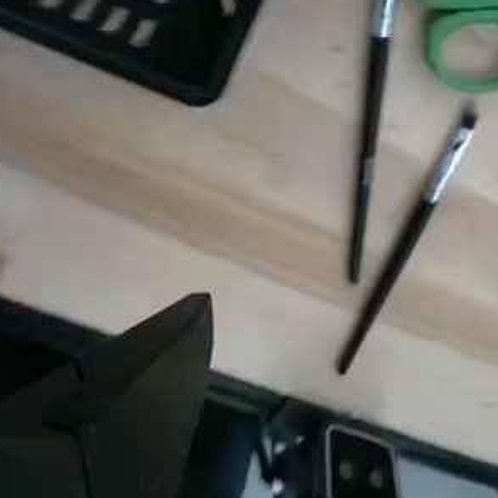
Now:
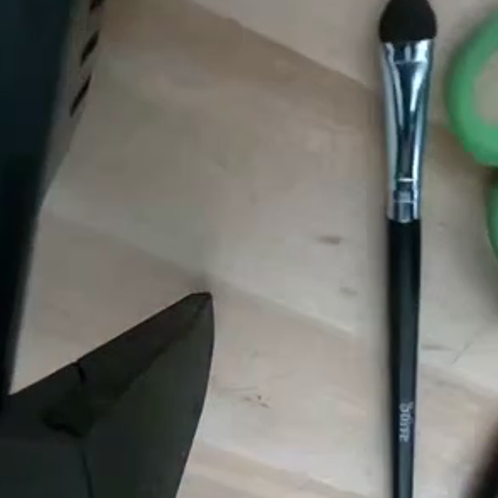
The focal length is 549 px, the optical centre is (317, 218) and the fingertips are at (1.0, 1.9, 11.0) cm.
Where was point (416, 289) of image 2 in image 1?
[383, 83]
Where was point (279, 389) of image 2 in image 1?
[293, 149]
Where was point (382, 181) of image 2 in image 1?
[371, 12]
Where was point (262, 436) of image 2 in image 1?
[279, 183]
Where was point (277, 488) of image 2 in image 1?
[283, 223]
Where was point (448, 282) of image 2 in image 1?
[401, 82]
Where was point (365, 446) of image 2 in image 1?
[341, 192]
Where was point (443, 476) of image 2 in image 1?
[384, 219]
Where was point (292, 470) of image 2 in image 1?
[295, 208]
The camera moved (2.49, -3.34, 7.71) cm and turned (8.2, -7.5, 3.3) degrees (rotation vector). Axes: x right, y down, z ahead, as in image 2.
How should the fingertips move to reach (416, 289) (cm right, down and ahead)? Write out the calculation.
In image 1: (383, 83)
Lens distortion: small
With the camera's turn undone = (383, 83) rotated by (-8.2, 7.5, -3.3) degrees = (449, 156)
Disparity in y = 156 - 289 = -133 px
Pixels from centre = 156 - 218 = -62 px
Depth = (focal length * move down - pixels from centre * move ahead) / disparity = (549 * (-3.34) - (-62) * 7.71) / (-133) = (-1833.66 - (-478.02)) / (-133) = -1355.64 / (-133) = 10.2 cm
Right of the camera = (x - centre x) * depth / focal length = (416 - 317) * 10.2 / 549 = 1.8 cm
Down from the camera = (y - centre y) * depth / focal length = (289 - 218) * 10.2 / 549 = 1.3 cm
Offset = (right, down, depth) - fingertips = (1.8, 1.3, 10.2) - (1.0, 1.9, 11.0) = (0.8, -0.6, -0.8) cm
Between the fingers? yes
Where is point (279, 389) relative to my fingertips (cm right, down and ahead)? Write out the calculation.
In image 1: (293, 149)
Lens distortion: small
With the camera's turn undone = (293, 149) rotated by (-8.2, 7.5, -3.3) degrees = (363, 227)
Disparity in y = 227 - 389 = -162 px
Pixels from centre = 227 - 218 = 9 px
Depth = (focal length * move down - pixels from centre * move ahead) / disparity = (549 * (-3.34) - 9 * 7.71) / (-162) = (-1833.66 - 69.39) / (-162) = -1903.05 / (-162) = 11.7 cm
Right of the camera = (x - centre x) * depth / focal length = (279 - 317) * 11.7 / 549 = -0.8 cm
Down from the camera = (y - centre y) * depth / focal length = (389 - 218) * 11.7 / 549 = 3.6 cm
Offset = (right, down, depth) - fingertips = (-0.8, 3.6, 11.7) - (1.0, 1.9, 11.0) = (-1.8, 1.7, 0.7) cm
Between the fingers? no
